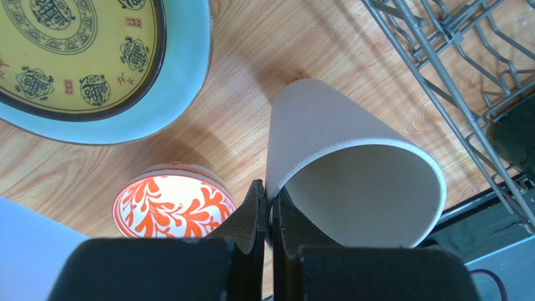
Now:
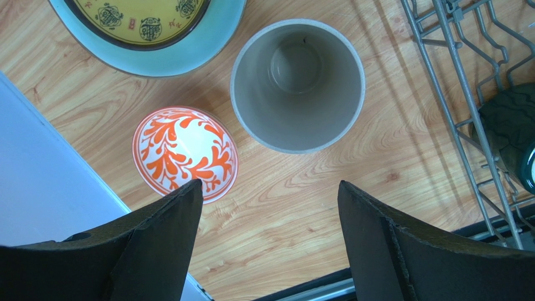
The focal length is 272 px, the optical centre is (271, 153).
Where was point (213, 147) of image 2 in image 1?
[202, 188]
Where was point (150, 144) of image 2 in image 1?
[133, 207]
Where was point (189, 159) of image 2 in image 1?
[179, 204]
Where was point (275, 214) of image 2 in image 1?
hidden
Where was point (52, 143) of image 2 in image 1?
[11, 205]
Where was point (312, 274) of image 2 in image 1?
hidden
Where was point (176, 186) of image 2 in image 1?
[173, 238]
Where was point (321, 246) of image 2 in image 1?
hidden
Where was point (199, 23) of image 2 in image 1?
[158, 76]
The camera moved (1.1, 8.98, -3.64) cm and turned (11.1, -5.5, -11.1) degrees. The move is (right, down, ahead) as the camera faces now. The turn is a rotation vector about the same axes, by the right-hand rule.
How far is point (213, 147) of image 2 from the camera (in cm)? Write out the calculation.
In image 1: (202, 188)
Lens distortion: small
Corrected for the turn = (202, 188) rotated by (-11.1, 5.5, 11.1) degrees = (216, 230)
Shift in y = 230 − 147 = 83 px
Pixels from centre = 230 − 153 = 77 px
Depth = (focal length × move down − pixels from centre × move ahead) / shift = (272 × 8.98 − 77 × (-3.64)) / 83 = (2442.56 − (-280.28)) / 83 = 2722.84 / 83 = 32.8 cm
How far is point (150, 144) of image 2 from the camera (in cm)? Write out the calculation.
In image 1: (133, 207)
Lens distortion: small
Corrected for the turn = (133, 207) rotated by (-11.1, 5.5, 11.1) degrees = (146, 235)
Shift in y = 235 − 144 = 91 px
Pixels from centre = 235 − 153 = 82 px
Depth = (focal length × move down − pixels from centre × move ahead) / shift = (272 × 8.98 − 82 × (-3.64)) / 91 = (2442.56 − (-298.48)) / 91 = 2741.04 / 91 = 30.1 cm
